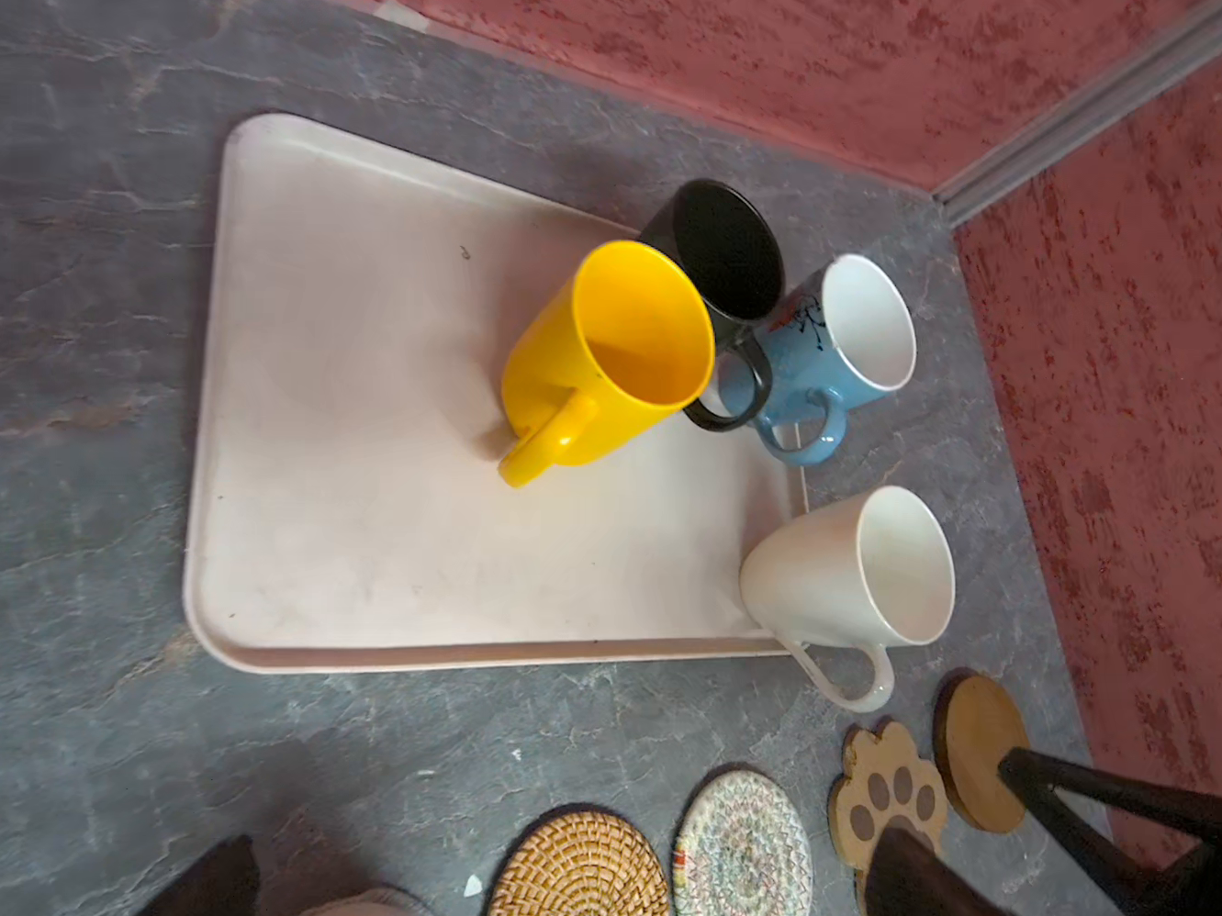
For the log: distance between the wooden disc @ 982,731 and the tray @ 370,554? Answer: 0.484m
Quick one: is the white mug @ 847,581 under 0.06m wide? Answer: No
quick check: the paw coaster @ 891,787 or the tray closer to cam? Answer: The tray
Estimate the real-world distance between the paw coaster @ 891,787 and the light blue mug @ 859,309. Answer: 0.306m
